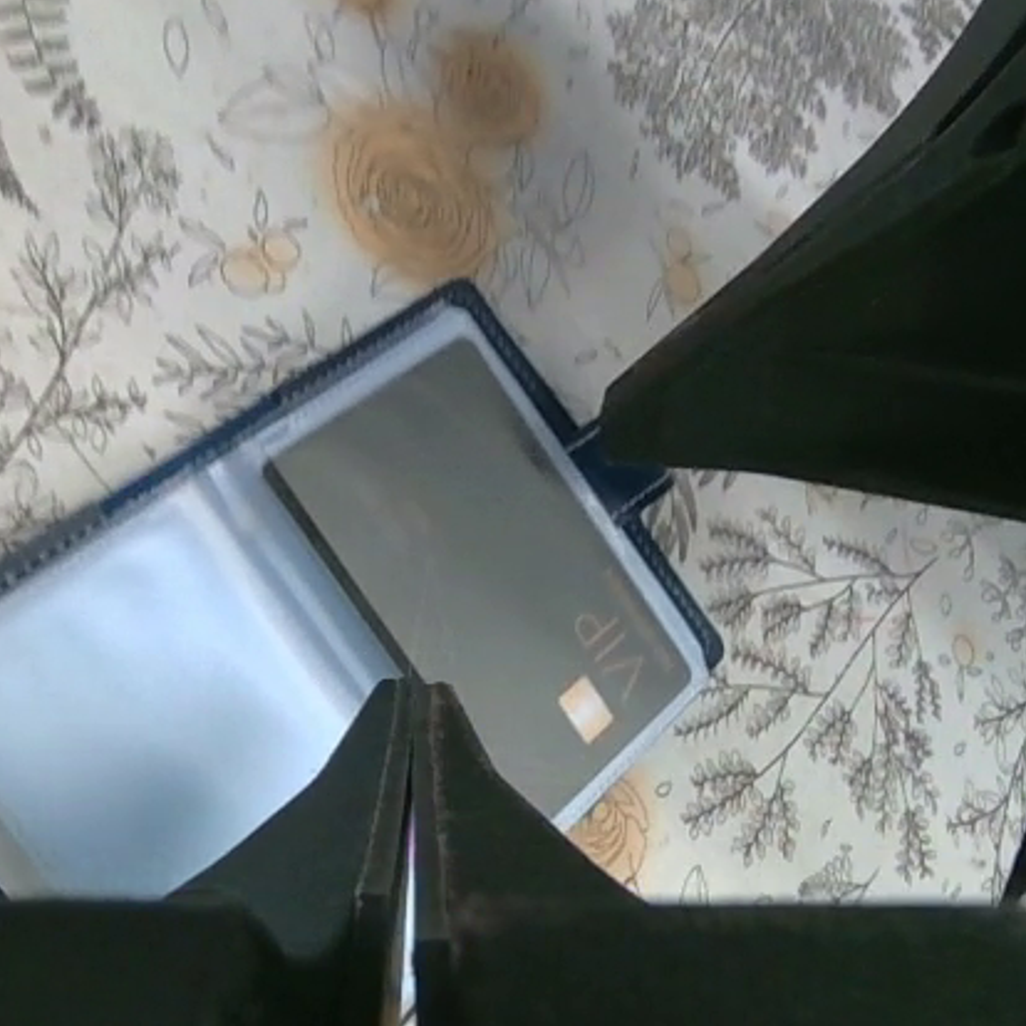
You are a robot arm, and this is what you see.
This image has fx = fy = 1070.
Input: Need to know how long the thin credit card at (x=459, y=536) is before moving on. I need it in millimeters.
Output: Physically, the thin credit card at (x=459, y=536) is about 85mm in length.
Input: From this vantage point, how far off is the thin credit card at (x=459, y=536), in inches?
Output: Seen from the camera, the thin credit card at (x=459, y=536) lies at a depth of 8.1in.
